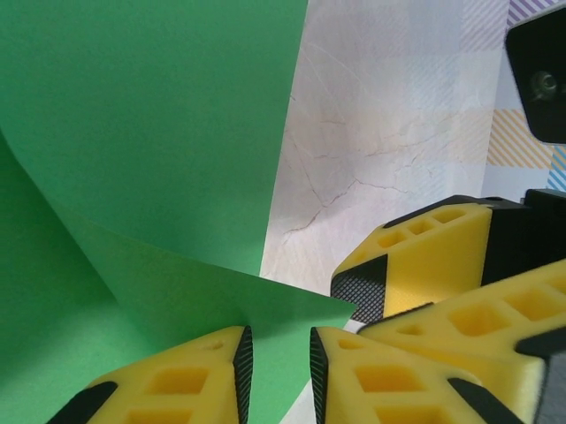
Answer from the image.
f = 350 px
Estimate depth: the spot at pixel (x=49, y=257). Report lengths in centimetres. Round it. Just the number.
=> 9
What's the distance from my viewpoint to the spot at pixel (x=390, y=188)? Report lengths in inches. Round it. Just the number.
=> 10
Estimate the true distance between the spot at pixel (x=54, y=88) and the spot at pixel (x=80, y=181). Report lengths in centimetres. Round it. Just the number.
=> 2
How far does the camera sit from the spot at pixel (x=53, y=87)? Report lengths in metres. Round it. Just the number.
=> 0.08
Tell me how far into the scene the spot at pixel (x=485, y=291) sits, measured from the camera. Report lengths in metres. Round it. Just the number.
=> 0.08
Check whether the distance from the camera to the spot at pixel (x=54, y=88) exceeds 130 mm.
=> No
